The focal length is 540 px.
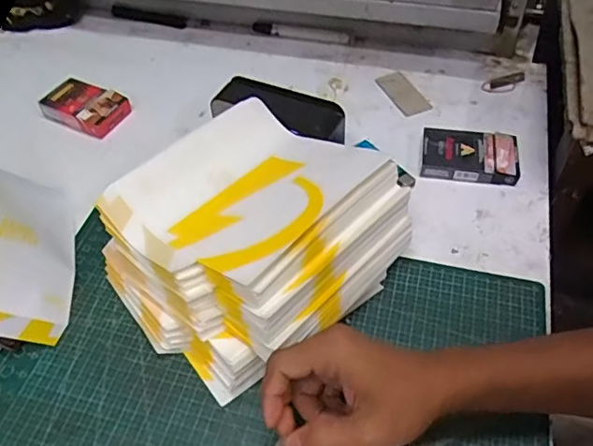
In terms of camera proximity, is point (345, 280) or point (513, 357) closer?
point (513, 357)

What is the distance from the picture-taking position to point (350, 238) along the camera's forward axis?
431 mm

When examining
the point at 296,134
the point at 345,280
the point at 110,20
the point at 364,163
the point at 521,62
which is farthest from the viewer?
the point at 110,20

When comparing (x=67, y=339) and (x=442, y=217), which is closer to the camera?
(x=67, y=339)

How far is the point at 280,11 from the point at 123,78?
0.756ft

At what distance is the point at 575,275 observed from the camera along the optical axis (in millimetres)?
1286

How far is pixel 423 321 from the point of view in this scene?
46.1cm

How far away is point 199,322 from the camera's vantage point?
414mm

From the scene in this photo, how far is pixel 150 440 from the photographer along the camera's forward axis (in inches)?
15.96

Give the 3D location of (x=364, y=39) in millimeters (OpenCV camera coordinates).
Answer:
(95, -257, 754)

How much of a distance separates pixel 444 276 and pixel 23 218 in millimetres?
398

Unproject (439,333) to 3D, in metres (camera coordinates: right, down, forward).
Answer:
(0.121, 0.093, 0.454)

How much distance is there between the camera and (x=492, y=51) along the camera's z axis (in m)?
0.735

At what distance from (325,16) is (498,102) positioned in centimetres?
24.8

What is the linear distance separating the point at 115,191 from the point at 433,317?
29.0cm

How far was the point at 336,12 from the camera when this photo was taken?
68.5 centimetres

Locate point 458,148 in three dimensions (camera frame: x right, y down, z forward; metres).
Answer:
(0.175, -0.080, 0.579)

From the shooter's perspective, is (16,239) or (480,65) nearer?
(16,239)

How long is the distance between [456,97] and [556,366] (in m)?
0.404

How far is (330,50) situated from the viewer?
29.91 inches

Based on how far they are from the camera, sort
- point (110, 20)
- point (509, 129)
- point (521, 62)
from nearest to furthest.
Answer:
point (509, 129) → point (521, 62) → point (110, 20)

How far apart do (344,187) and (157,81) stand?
37.4 cm

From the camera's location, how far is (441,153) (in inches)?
22.78
